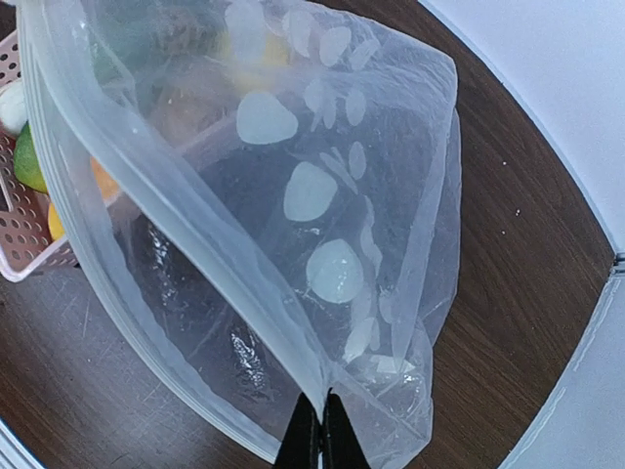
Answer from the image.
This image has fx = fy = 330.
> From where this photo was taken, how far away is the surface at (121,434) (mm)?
230 mm
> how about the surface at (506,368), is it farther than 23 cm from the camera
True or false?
true
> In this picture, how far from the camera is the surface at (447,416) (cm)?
29.3 cm
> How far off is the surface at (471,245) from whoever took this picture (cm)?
31.7 cm
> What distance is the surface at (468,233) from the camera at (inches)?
12.5 in
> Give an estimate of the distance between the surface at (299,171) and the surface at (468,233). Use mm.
182 mm
